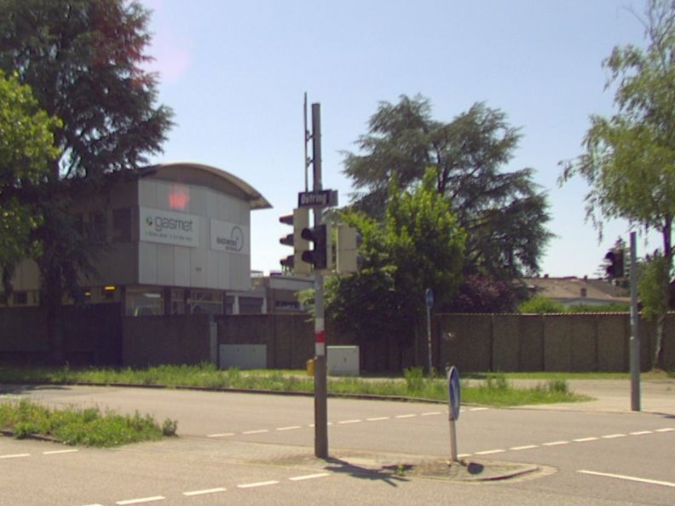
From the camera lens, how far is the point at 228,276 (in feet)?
142

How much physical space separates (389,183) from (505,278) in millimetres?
11739

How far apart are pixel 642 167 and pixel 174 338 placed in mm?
19212

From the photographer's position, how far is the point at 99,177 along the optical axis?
1317 inches

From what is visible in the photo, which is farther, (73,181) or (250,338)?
(250,338)

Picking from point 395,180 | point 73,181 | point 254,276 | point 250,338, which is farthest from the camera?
point 395,180

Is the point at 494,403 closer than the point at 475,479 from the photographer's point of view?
No

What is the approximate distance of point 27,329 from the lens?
134 ft

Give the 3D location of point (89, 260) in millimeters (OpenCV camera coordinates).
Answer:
(-9888, 214, 33066)

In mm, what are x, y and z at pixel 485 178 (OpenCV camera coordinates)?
(9669, -4781, 60633)

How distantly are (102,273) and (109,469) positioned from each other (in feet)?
96.7

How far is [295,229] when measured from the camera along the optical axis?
10824 mm

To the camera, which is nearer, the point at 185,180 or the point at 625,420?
the point at 625,420

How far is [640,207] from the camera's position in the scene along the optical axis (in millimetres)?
32590

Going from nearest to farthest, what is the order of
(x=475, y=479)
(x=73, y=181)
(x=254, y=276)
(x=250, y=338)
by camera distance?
(x=475, y=479), (x=73, y=181), (x=250, y=338), (x=254, y=276)

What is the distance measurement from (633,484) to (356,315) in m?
24.3

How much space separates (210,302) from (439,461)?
3659cm

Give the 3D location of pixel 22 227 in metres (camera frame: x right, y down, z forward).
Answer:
(-10.82, -0.93, 28.23)

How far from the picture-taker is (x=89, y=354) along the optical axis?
39.1 m

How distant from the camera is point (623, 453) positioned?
11.2 m

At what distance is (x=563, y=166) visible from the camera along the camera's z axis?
110 feet

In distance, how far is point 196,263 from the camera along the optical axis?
134 feet

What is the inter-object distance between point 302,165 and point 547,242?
55.4 metres
